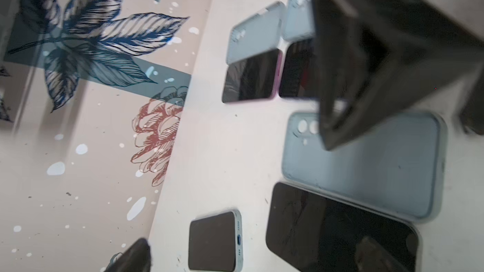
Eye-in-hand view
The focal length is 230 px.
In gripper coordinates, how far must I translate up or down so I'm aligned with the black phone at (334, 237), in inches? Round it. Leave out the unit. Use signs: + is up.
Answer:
-4
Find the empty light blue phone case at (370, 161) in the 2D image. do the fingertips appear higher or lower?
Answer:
Lower.
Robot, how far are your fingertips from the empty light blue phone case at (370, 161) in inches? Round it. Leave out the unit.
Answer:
6
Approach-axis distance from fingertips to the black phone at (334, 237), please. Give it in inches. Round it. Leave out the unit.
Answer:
3
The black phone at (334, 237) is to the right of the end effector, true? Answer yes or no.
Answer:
Yes.
